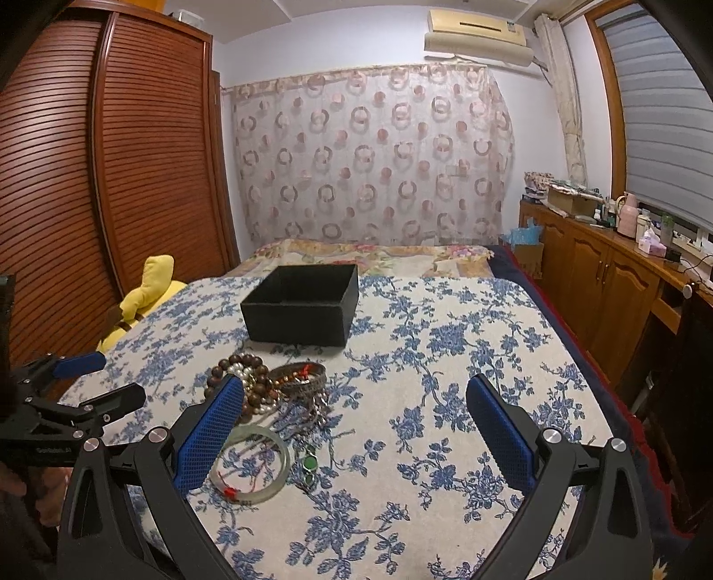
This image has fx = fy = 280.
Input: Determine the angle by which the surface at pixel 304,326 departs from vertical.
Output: ~3°
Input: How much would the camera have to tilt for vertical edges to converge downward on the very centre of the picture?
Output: ~64°
